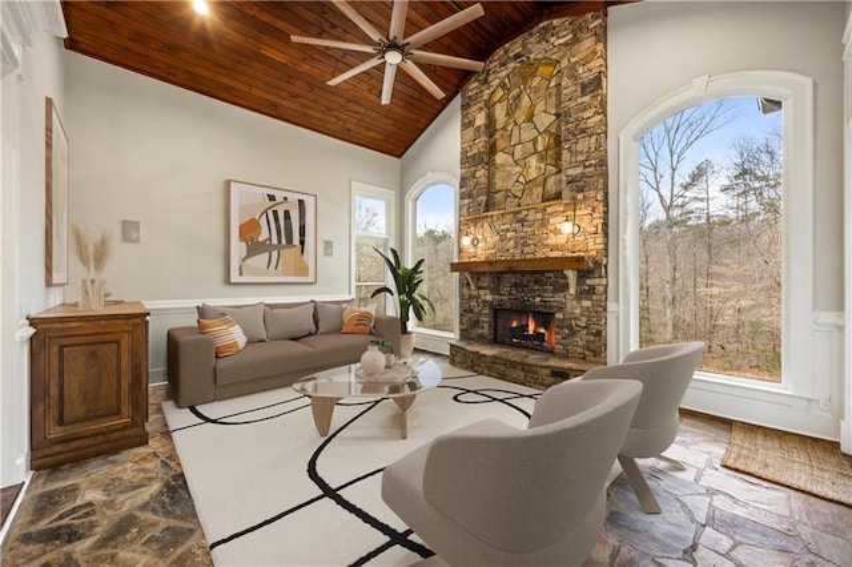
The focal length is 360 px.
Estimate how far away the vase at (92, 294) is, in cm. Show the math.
Endpoints: (92, 278), (92, 310)
Physical size ≈ 23.5 cm
Size in the image = 310 − 278 = 32 px
Distance from the camera = focal length × physical size ÷ size in the image = 360 × 23.5 ÷ 32 = 264.4 cm
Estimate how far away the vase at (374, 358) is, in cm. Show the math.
Endpoints: (373, 344), (373, 375)
Physical size ≈ 25.2 cm
Size in the image = 375 − 344 = 31 px
Distance from the camera = focal length × physical size ÷ size in the image = 360 × 25.2 ÷ 31 = 292.6 cm
